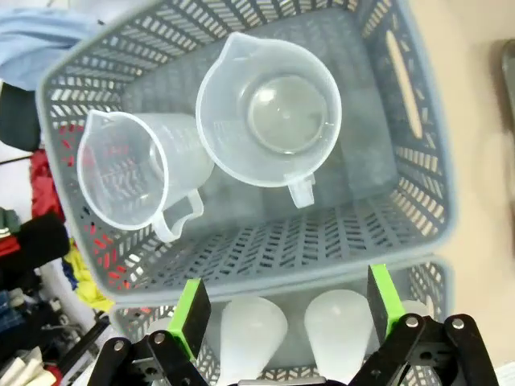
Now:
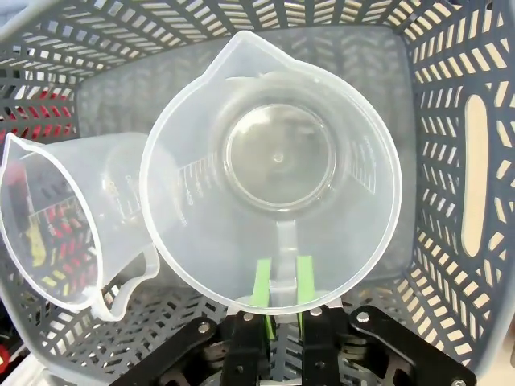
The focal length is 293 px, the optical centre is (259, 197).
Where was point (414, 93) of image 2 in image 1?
[366, 48]
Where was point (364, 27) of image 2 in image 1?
[320, 11]
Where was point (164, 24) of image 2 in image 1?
[185, 34]
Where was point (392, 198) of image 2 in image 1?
[332, 93]
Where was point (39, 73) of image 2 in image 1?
[95, 80]
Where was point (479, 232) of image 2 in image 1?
[417, 117]
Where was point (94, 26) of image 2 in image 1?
[139, 39]
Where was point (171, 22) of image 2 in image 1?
[189, 31]
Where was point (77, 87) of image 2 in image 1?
[122, 91]
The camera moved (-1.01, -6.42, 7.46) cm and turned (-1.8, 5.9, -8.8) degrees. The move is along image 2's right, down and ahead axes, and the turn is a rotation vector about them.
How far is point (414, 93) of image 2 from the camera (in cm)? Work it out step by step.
In image 1: (366, 48)
Lens distortion: too large to triangulate
Depth ≈ 18.2 cm
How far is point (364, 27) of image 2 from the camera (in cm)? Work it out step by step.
In image 1: (320, 11)
Lens distortion: too large to triangulate
Depth ≈ 17.6 cm
